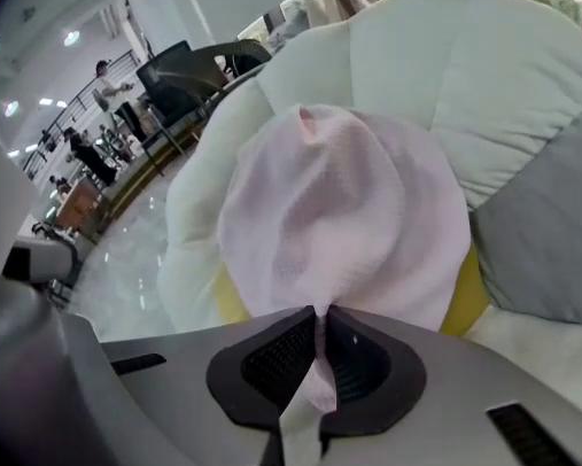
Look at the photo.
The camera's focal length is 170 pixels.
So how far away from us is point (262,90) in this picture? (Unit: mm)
~339 mm
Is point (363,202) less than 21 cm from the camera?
yes
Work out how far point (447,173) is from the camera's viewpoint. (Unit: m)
~0.135 m
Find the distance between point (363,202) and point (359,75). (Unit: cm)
~29.7 cm
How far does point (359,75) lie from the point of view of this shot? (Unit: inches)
~9.1 in
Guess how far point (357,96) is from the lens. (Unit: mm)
~252 mm
